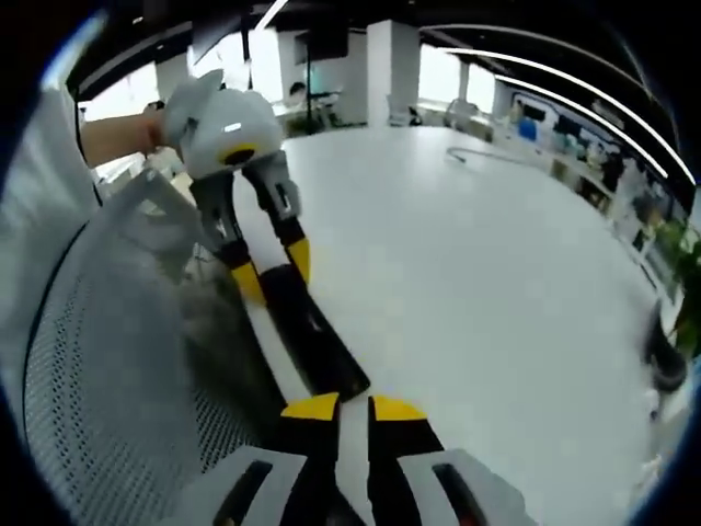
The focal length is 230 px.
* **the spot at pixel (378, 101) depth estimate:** 284 cm
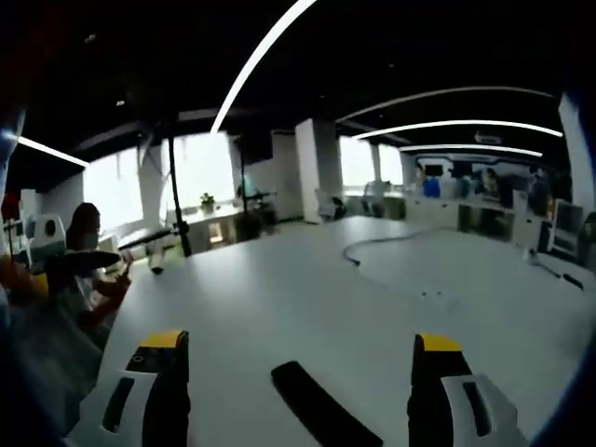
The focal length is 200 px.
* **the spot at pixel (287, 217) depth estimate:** 440 cm
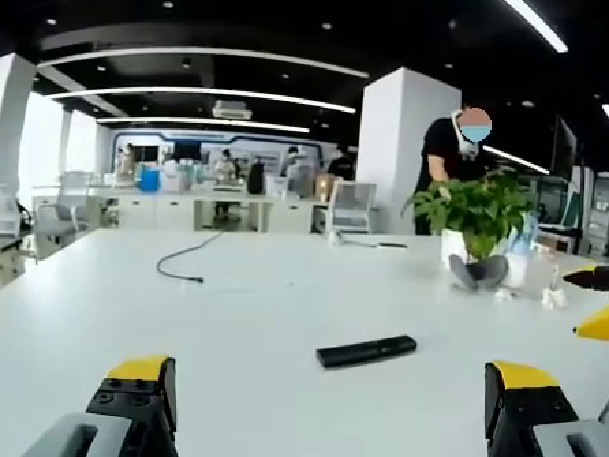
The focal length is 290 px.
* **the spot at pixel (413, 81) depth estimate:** 298 cm
